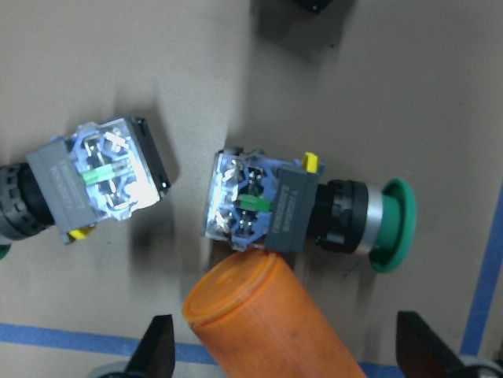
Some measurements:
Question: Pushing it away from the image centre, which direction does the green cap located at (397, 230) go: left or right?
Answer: right

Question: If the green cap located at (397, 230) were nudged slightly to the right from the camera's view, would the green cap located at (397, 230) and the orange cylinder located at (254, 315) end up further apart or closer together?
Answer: further apart

